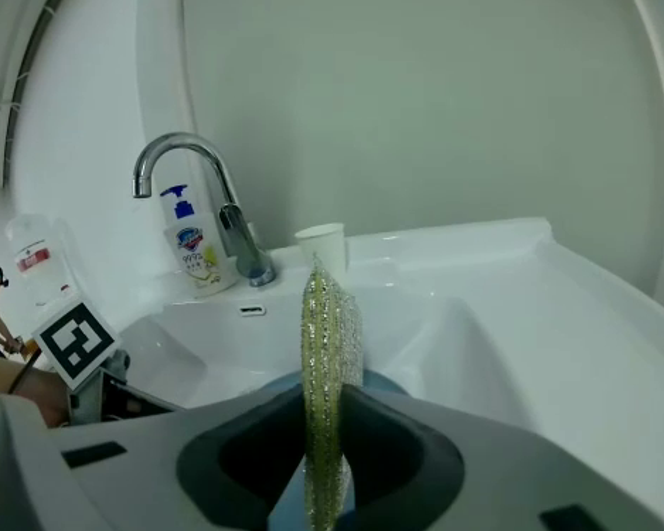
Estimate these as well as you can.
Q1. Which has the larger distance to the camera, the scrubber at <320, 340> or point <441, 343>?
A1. Farther: point <441, 343>

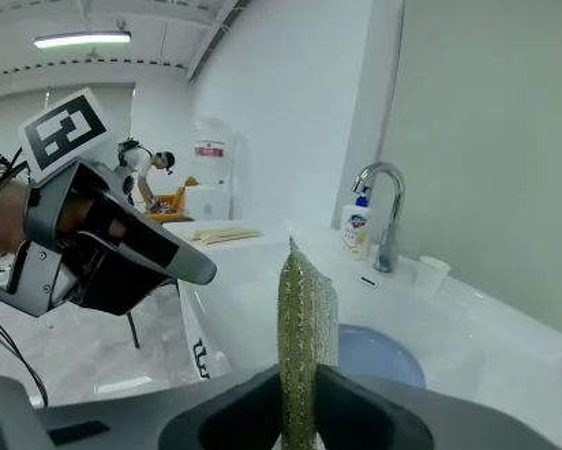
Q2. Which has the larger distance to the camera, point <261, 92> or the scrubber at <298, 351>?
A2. Farther: point <261, 92>

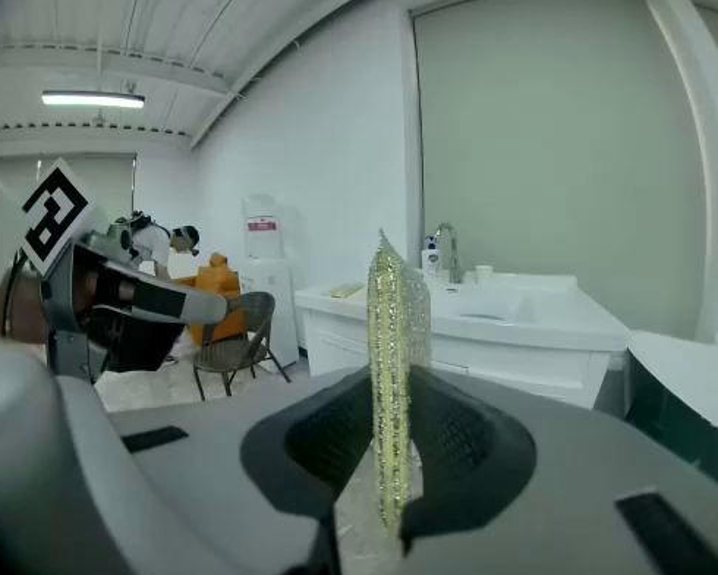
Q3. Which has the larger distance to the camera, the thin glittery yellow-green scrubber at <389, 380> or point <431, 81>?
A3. Farther: point <431, 81>

